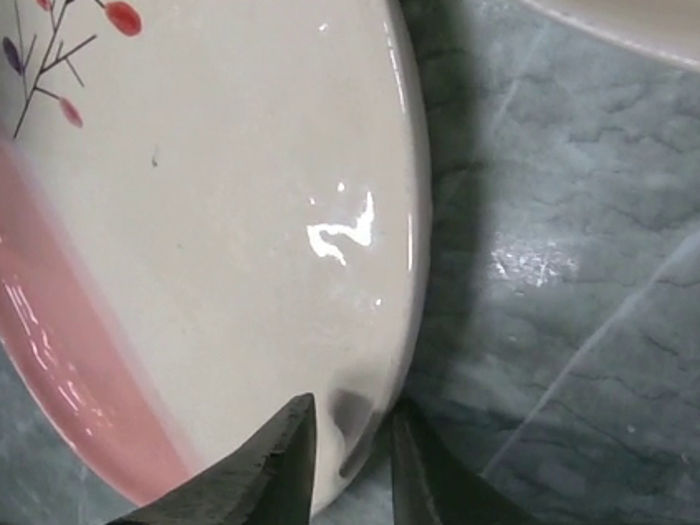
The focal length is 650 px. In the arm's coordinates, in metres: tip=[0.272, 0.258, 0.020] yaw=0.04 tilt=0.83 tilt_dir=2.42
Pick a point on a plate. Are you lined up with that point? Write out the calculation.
Plate: pixel (179, 121)
Where the gripper would land if it went straight down: (358, 409)
Gap right in the picture ≈ -0.055 m
Gap up in the picture ≈ 0.063 m
Picture right, in the arm's axes = (cos(yaw), sin(yaw)) = (cos(0.04), sin(0.04)) = (0.999, 0.040)
Picture up, in the arm's axes = (-sin(yaw), cos(yaw)) = (-0.040, 0.999)
Move = gap right × picture right + gap up × picture up = -0.055 × (0.999, 0.040) + 0.063 × (-0.040, 0.999) = (-0.057, 0.061) m
Target = tip + move = (0.272, 0.258) + (-0.057, 0.061) = (0.215, 0.319) m
Length of the move = √((-0.057)² + 0.061²) = 0.083 m
Lined up (within 0.02 m)? 0.083 ≥ 0.02, so no
